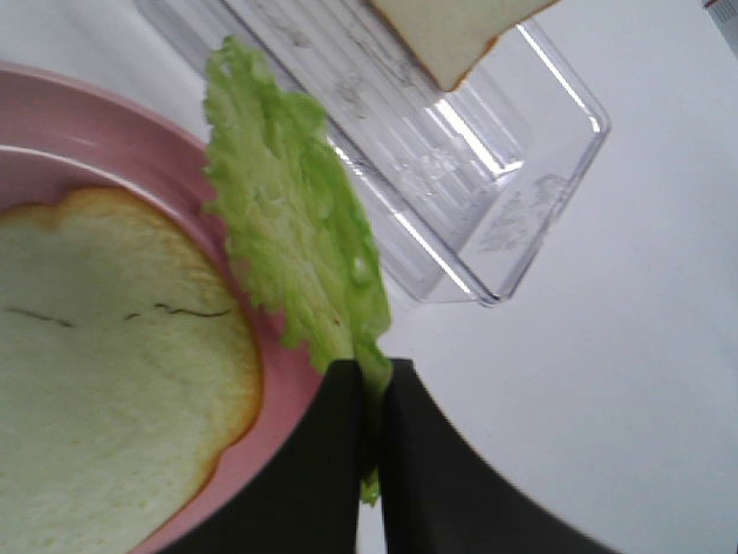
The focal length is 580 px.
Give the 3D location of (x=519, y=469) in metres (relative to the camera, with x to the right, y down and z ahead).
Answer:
(0.071, 0.090, 0.279)

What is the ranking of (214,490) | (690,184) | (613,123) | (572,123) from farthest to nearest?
(690,184) > (613,123) > (572,123) > (214,490)

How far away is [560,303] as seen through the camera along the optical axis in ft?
1.038

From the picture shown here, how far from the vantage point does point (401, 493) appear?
0.260ft

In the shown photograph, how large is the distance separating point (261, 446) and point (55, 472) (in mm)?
69

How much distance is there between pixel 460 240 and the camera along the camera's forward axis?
11.25 inches

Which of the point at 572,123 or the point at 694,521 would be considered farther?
the point at 694,521

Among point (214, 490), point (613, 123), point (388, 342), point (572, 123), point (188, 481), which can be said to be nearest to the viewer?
point (188, 481)

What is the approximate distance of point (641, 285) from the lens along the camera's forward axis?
1.169 feet

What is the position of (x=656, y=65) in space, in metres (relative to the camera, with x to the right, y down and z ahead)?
(0.209, -0.155, 0.419)

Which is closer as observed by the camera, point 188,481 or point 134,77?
point 188,481

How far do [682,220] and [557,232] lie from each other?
126 millimetres

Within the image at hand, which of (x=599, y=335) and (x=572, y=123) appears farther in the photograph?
(x=599, y=335)

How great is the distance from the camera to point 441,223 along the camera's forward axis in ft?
0.923

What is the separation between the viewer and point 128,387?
16.9 cm

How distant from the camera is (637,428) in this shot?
1.075ft

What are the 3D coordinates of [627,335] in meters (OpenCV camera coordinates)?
(0.150, 0.034, 0.340)

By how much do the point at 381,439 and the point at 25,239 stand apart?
4.96 inches

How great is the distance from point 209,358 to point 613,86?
33.1cm

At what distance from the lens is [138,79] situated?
8.63 inches

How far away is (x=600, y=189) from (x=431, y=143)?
5.10 inches

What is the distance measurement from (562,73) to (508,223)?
8.1cm

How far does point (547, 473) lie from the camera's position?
0.288m
